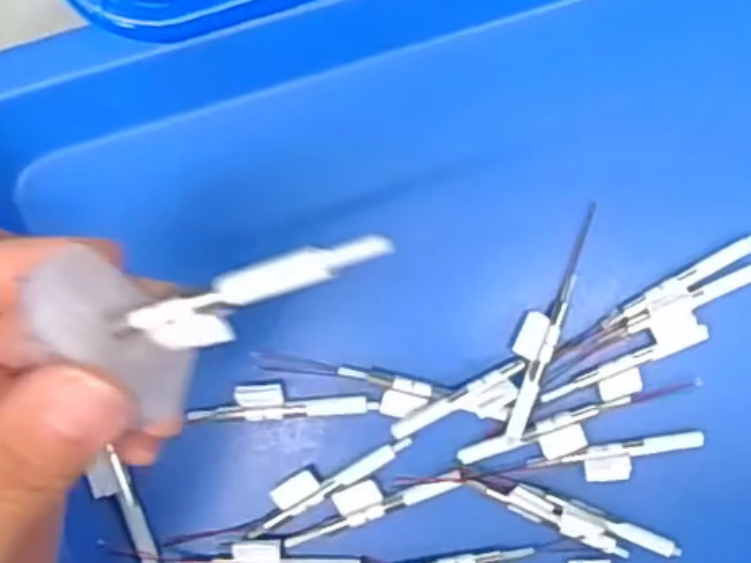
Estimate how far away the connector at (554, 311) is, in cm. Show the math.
Endpoints: (584, 216), (526, 431)
Real size ≈ 7.3 cm
Size in the image = √((584 − 526)² + (431 − 216)²) = 223 px
Focal length ≈ 910 px
Distance from the camera = focal length × real size / size in the image = 910 × 7.3 / 223 = 29.8 cm
